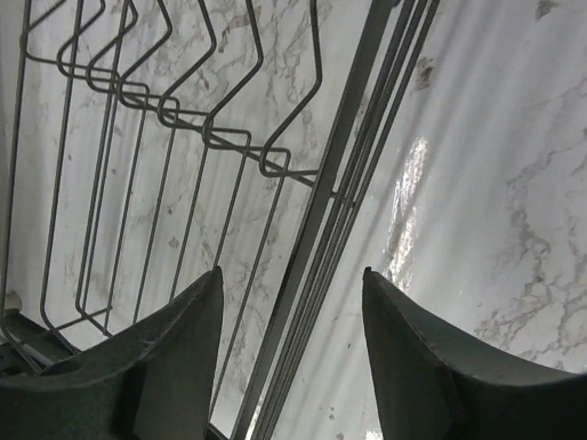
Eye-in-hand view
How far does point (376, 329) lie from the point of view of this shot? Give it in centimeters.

12.1

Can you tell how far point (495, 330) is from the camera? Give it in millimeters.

220

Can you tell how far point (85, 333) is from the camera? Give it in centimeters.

42.7

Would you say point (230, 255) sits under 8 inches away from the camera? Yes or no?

No

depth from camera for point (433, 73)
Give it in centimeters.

22.0

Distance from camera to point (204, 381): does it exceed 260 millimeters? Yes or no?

No

